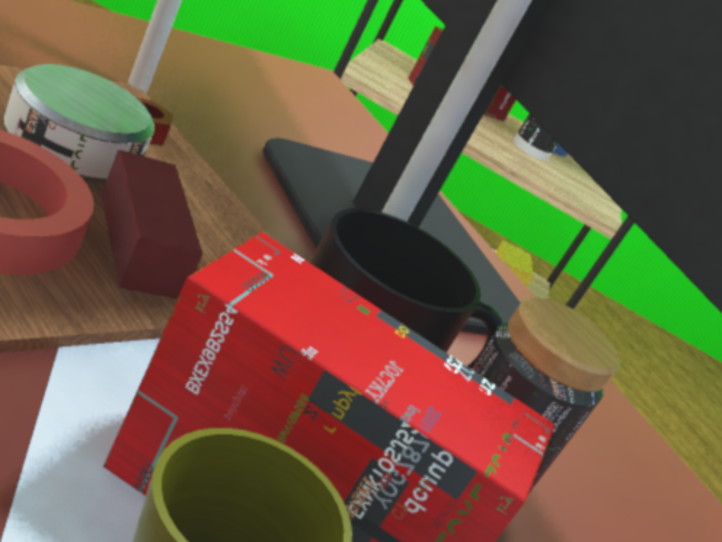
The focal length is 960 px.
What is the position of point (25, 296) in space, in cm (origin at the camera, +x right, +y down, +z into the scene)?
(-16.4, 1.3, 47.6)

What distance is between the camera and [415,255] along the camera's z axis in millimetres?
546

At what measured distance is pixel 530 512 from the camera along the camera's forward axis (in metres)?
0.531

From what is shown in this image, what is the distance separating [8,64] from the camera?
27.15 inches

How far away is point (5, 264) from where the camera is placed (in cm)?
48.0

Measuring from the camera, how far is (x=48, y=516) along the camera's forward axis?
38.1 cm

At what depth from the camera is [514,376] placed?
456 millimetres

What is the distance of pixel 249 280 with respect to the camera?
15.19 inches

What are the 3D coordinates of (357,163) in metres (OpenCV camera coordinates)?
(-0.003, -0.089, 0.812)

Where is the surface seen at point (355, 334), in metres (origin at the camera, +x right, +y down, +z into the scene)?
(-0.002, 0.026, 0.389)

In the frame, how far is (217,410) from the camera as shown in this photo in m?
0.383

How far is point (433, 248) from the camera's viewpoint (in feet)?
1.773
